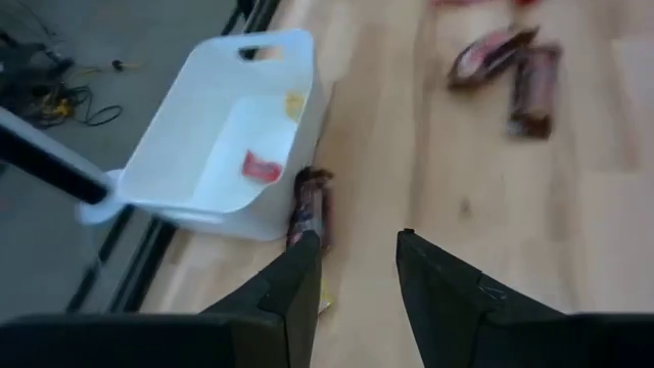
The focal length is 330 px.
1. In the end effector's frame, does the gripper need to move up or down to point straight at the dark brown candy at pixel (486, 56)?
Up
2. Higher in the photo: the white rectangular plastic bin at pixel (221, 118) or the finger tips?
The white rectangular plastic bin at pixel (221, 118)
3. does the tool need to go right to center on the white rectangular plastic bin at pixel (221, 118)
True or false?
False
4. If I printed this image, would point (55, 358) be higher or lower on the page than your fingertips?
Lower
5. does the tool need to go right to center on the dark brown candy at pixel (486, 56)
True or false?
True
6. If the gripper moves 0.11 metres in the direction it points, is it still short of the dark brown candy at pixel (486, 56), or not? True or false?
True
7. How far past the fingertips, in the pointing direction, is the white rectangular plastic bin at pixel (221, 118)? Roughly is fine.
29 centimetres
